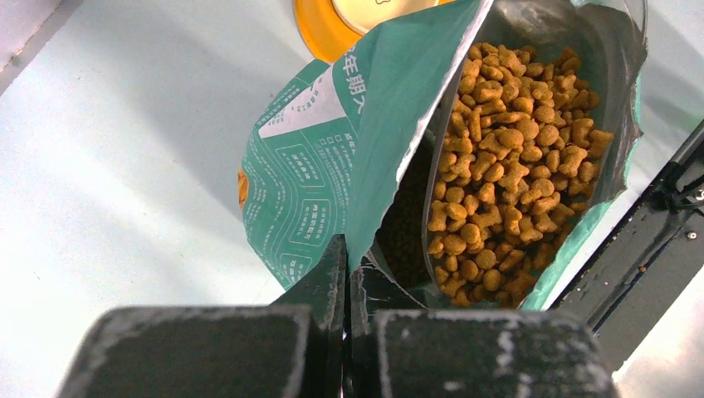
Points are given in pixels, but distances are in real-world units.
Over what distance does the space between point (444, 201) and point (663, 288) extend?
1.749 feet

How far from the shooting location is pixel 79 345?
0.442m

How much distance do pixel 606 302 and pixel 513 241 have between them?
0.471 metres

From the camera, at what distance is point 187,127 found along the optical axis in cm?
44.2

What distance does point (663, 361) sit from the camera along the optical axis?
0.477 m

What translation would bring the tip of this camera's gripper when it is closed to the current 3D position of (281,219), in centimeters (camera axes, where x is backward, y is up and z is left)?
(-4.5, 0.7, 3.7)

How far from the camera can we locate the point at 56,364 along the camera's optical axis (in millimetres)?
441

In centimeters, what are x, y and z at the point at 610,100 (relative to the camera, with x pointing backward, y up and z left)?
(-11.7, 3.3, -8.5)

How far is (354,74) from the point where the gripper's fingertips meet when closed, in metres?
0.074

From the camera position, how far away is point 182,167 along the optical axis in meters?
0.443

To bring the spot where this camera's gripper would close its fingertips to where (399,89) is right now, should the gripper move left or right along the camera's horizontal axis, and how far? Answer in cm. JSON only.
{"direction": "right", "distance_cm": 1.8}

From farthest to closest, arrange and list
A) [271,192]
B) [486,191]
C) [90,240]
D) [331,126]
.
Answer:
[90,240]
[271,192]
[331,126]
[486,191]

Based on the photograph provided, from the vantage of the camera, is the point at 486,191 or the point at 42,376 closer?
the point at 486,191

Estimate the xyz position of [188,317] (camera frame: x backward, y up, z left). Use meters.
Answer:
(-0.034, -0.011, 0.016)

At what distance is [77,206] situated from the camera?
0.438 meters

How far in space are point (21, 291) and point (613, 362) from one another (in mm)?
764

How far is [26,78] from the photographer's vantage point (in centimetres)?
43.3

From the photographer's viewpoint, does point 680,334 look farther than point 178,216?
Yes

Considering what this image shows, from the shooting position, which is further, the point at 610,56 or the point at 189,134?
the point at 189,134

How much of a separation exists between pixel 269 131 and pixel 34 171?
0.429 metres

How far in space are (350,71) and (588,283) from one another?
472 mm

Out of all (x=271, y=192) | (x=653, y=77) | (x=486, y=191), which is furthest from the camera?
(x=653, y=77)

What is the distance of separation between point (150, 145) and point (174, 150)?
0.030 m

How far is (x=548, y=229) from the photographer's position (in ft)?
0.371

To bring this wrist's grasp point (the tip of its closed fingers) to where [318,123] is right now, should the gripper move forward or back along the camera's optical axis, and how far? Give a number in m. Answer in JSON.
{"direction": "forward", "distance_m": 0.022}

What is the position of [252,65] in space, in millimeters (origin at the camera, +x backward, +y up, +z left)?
(-445, 168, 127)

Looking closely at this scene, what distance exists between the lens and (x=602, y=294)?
470mm
